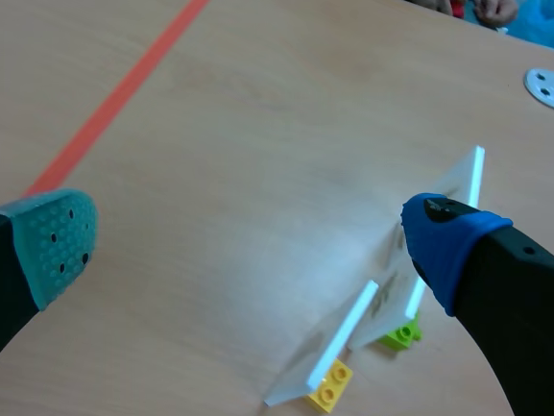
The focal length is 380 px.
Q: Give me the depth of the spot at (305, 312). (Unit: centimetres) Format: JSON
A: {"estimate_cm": 30}
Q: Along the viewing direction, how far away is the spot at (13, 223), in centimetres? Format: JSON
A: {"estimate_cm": 8}
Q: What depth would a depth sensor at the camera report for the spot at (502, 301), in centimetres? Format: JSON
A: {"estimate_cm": 8}
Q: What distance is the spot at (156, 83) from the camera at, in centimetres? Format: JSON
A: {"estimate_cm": 39}
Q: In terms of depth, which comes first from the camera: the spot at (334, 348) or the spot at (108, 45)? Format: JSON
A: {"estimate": "spot at (334, 348)"}
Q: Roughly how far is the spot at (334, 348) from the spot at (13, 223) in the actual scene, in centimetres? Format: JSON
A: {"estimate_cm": 15}
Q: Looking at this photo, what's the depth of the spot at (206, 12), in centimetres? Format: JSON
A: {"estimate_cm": 46}
